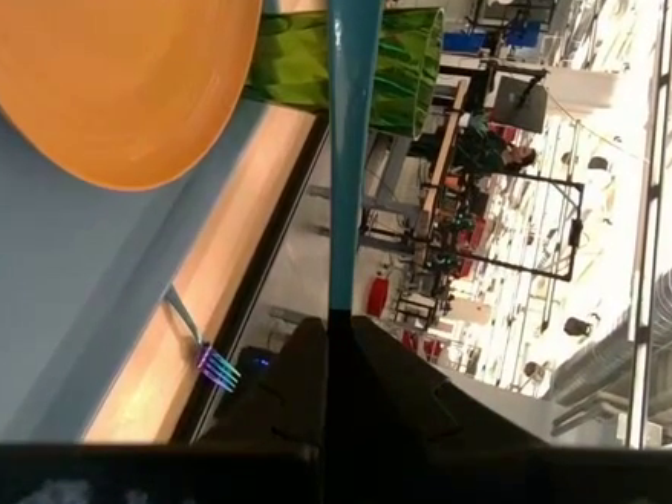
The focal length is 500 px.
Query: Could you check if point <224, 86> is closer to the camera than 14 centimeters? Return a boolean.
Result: False
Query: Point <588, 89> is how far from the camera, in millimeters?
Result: 4180
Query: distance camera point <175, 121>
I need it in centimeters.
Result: 29.8
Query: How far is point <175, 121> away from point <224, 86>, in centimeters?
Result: 5.1
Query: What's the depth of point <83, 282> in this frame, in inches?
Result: 11.2
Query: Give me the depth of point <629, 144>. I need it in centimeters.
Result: 415.1
